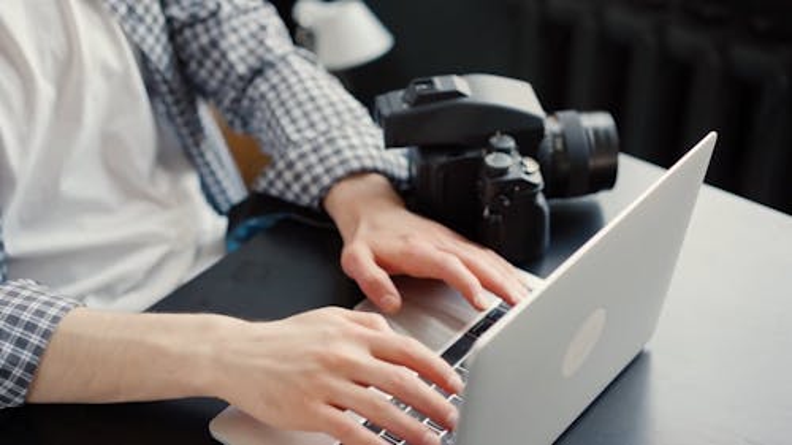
dist the dslr camera at pixel 495,157 to the laptop keyboard at pixel 458,366: 0.166 meters.
point 300,174 ↔ the camera lens at pixel 578,152 distance: 0.228 meters.
more remote of point 300,174 and the laptop keyboard: Point 300,174.
relative depth point 430,182 wrt point 317,339: 0.157 meters.
estimated depth of the camera lens: 1.185 meters.
depth at the dslr camera: 1.117 meters.
range to point 761,328: 1.112 meters.
